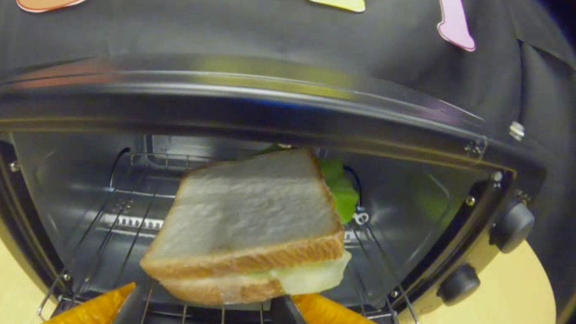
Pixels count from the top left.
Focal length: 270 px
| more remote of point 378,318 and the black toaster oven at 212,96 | point 378,318 |
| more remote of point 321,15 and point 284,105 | point 321,15 |
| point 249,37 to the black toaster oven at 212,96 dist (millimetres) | 473 |
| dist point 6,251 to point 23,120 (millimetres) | 252 |
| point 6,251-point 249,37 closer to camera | point 6,251 |
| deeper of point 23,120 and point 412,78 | point 412,78 |
